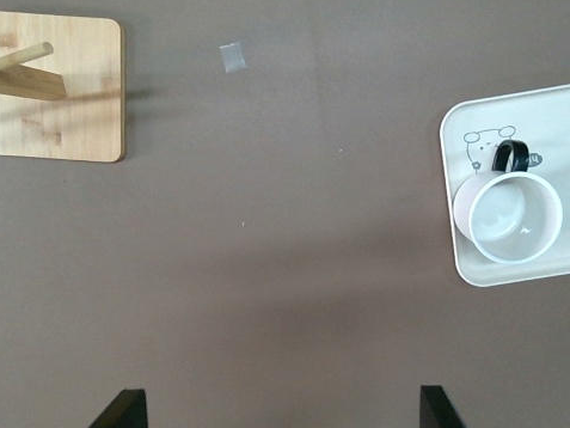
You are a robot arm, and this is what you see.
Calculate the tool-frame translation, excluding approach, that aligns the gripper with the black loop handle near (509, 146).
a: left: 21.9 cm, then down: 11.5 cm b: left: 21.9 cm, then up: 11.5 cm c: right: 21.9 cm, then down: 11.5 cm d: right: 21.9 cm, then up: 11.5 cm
d
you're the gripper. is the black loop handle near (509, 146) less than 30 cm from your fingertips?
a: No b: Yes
a
